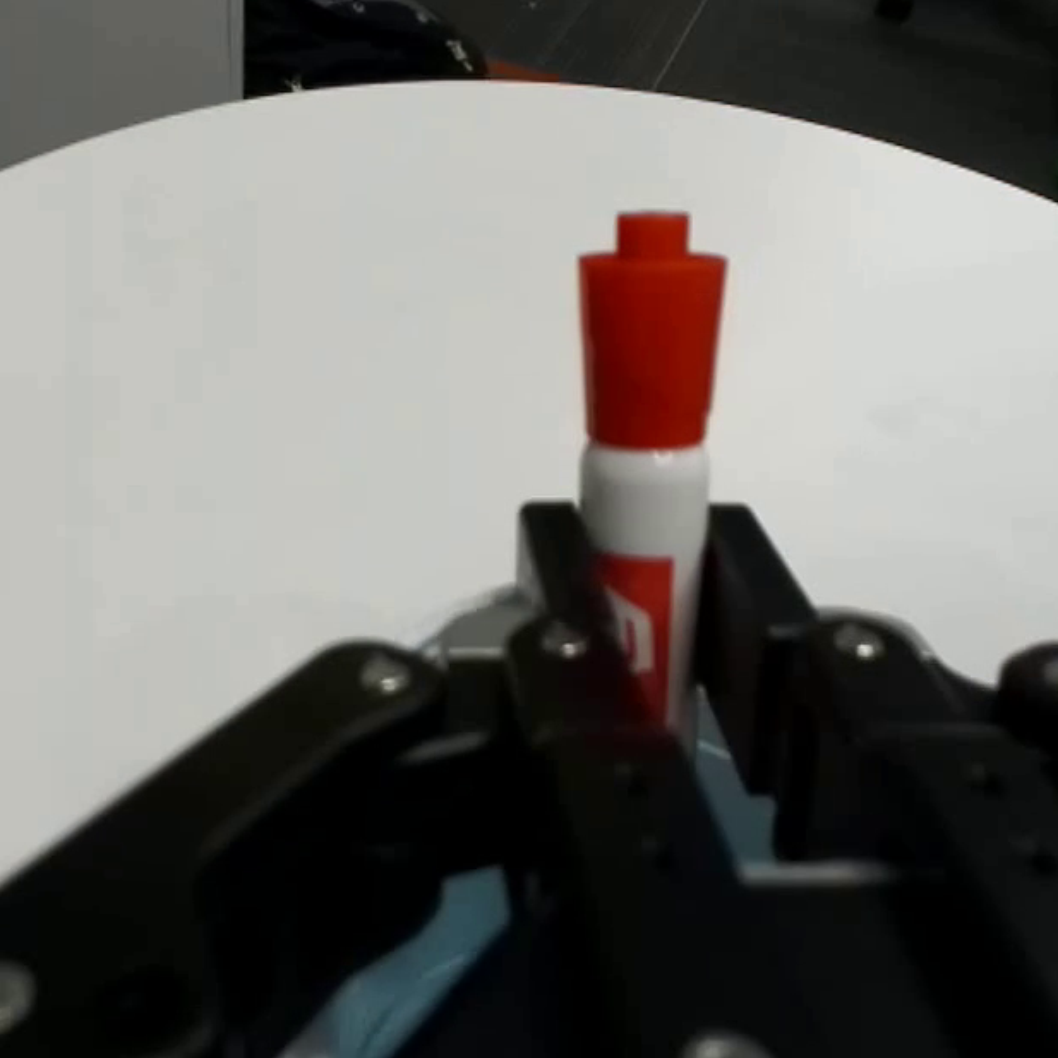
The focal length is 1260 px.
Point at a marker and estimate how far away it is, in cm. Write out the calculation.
Location: (649, 287)
Edge pixels: (582, 472), (709, 472)
Apparent size = 709 - 582 = 127 px
Real size ≈ 1.6 cm
Distance from the camera = focal length × real size / apparent size = 1260 × 1.6 / 127 = 15.9 cm
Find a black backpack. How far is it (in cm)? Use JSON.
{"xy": [336, 30], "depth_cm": 150.1}
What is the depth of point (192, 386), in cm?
36.4
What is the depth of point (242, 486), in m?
0.339
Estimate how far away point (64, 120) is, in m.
1.156
